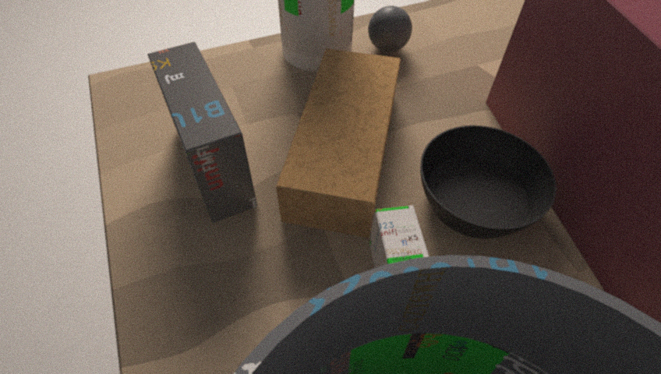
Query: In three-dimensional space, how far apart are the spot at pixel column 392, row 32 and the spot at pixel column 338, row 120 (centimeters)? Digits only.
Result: 13.0
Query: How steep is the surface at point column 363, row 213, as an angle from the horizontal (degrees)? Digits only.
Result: 90
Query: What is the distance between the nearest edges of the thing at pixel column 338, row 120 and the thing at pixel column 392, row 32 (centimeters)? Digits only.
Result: 4.7
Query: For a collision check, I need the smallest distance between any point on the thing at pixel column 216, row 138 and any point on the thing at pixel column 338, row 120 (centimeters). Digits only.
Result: 1.9
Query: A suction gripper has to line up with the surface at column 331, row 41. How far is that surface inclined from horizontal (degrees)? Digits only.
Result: 90
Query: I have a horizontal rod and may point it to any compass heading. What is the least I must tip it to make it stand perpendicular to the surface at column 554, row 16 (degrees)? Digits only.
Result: 0
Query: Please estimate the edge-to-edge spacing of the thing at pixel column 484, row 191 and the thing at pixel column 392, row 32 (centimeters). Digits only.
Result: 11.7
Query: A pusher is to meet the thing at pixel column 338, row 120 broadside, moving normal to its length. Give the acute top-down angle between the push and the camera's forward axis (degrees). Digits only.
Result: 78
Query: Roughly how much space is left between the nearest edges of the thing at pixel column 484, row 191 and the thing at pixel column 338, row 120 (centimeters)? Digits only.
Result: 2.5
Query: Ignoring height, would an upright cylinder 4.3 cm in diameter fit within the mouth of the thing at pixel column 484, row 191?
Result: Yes.
